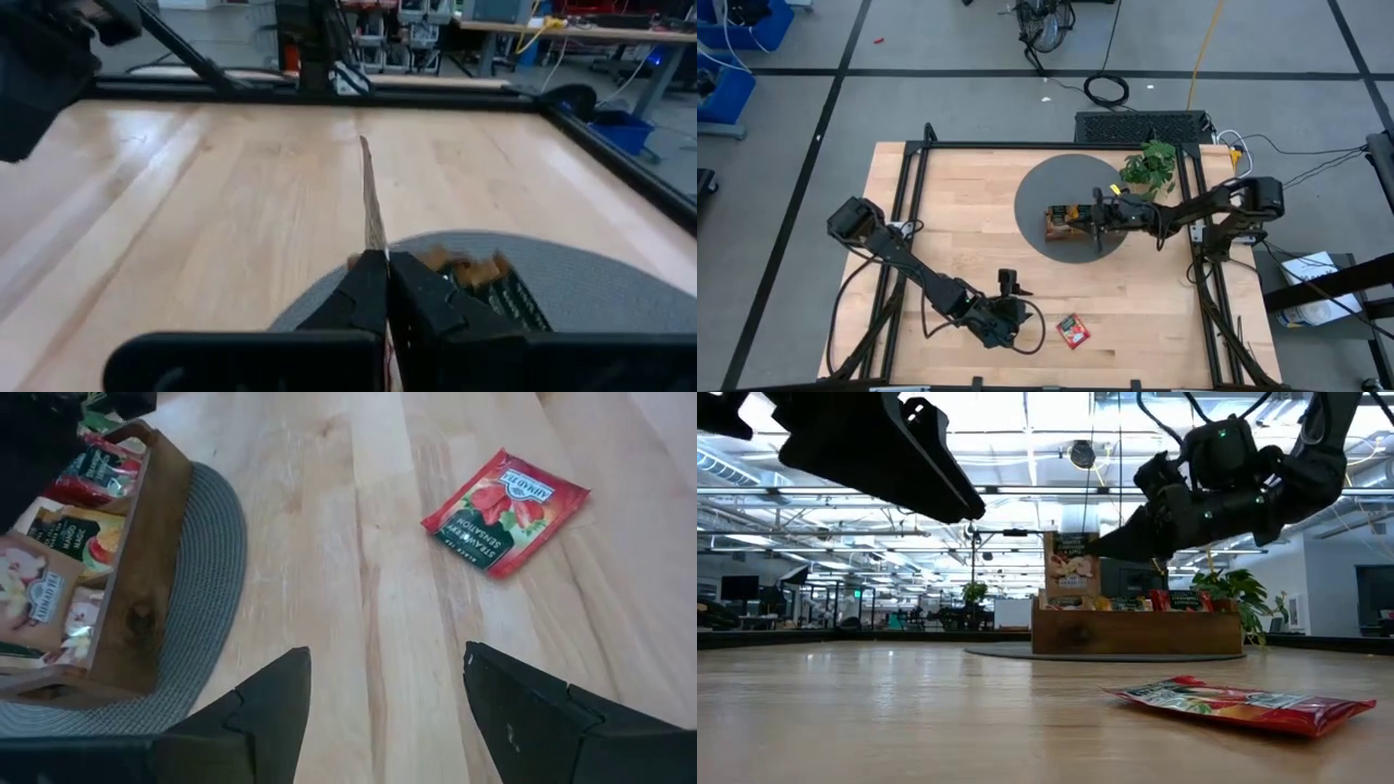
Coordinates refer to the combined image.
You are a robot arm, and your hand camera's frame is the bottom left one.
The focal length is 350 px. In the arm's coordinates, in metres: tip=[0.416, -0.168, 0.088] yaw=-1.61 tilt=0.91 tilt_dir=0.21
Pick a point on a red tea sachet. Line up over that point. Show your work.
Red tea sachet: at (503, 510)
Going straight down, the gripper lands at: (425, 712)
Error right in the image ~ 0.062 m
Error up in the image ~ 0.114 m
Image right, in the arm's axes = (cos(yaw), sin(yaw)) = (cos(-1.61), sin(-1.61)) = (-0.039, -0.999)
Image up, in the arm's axes = (-sin(yaw), cos(yaw)) = (0.999, -0.039)
Move = error right * image right + error up * image up = 0.062 * (-0.039, -0.999) + 0.114 * (0.999, -0.039) = (0.111, -0.066) m
New position = tip + move = (0.416, -0.168) + (0.111, -0.066) = (0.527, -0.234) m
Length of the move = sqrt(0.111**2 + (-0.066)**2) = 0.129 m
Lined up before moving (within 0.02 m)? 0.129 >= 0.02, so no
